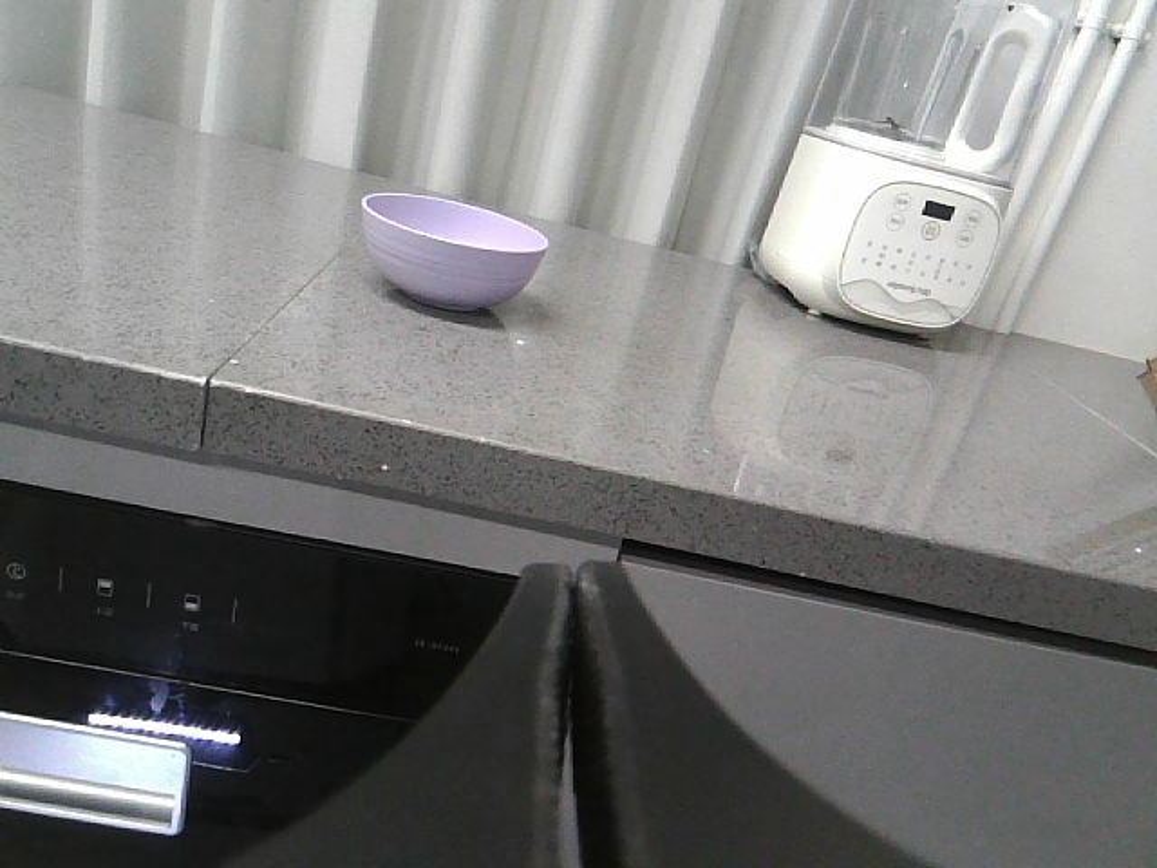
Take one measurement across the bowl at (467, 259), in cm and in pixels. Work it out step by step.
Real size ≈ 12.0 cm
Edges: (363, 233), (532, 275)
Apparent size = √((532 − 363)² + (275 − 233)²) = 174 px
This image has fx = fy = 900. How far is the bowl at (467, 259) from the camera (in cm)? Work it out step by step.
Distance from the camera = focal length × real size / apparent size = 900 × 12.0 / 174 = 62.1 cm
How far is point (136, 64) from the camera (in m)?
1.027
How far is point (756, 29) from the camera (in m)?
1.038
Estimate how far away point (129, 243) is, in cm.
61.5
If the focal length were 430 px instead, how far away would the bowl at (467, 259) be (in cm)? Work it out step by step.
Distance from the camera = focal length × real size / apparent size = 430 × 12.0 / 174 = 29.7 cm
